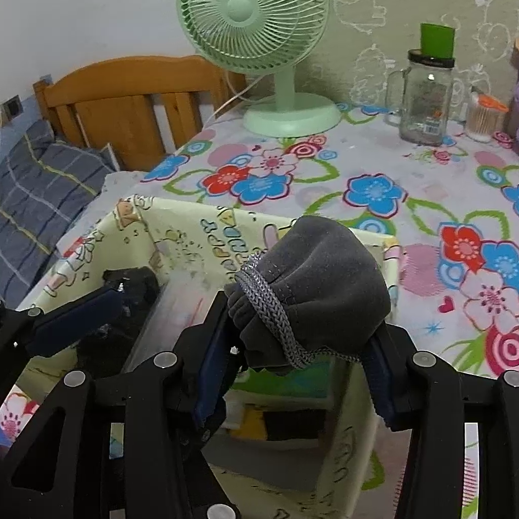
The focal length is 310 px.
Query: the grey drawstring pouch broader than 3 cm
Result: Yes
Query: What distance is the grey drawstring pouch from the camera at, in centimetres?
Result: ~9.6 cm
